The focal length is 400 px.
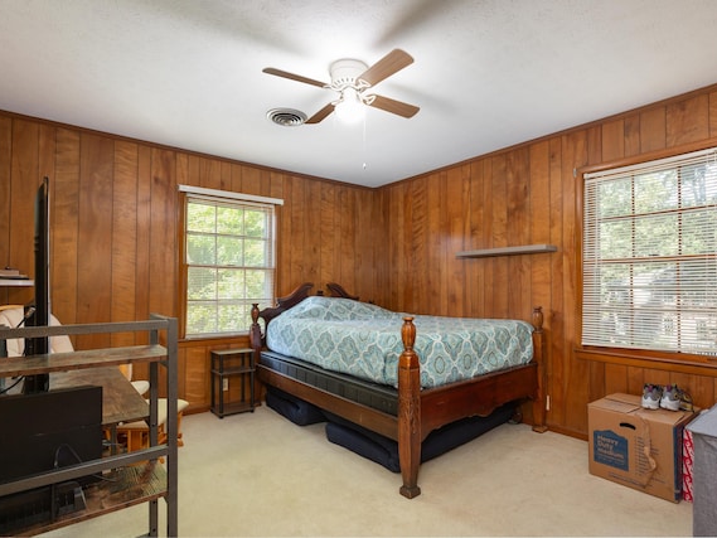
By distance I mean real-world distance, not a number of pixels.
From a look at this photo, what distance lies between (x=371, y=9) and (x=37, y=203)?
165 cm

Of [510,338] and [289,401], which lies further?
[289,401]

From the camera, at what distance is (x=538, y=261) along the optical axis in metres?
3.57

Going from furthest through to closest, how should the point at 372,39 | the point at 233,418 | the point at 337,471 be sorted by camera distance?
1. the point at 233,418
2. the point at 337,471
3. the point at 372,39

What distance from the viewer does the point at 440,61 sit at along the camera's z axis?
93.4 inches

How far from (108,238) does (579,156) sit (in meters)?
4.11

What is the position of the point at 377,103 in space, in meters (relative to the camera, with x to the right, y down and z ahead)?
(0.12, -1.00, 2.43)

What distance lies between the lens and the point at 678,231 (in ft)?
9.06

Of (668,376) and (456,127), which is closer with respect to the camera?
(668,376)

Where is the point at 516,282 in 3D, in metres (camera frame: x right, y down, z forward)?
(1.49, 0.13, 3.74)

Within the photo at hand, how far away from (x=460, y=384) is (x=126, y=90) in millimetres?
3022

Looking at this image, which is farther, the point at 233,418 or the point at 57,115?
the point at 233,418

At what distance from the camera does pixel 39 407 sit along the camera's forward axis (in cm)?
125

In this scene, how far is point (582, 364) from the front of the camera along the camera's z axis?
324cm

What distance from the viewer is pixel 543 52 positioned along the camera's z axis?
226 centimetres

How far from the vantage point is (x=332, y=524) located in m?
2.14

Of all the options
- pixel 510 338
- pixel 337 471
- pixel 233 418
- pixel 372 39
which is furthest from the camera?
pixel 233 418

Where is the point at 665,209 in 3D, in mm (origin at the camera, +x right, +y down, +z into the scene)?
(2224, -428, 2834)

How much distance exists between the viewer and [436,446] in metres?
2.90

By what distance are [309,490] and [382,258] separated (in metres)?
3.23

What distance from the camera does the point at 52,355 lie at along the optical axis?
137 cm

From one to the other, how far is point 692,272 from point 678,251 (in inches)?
6.7

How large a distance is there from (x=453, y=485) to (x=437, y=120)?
2665mm
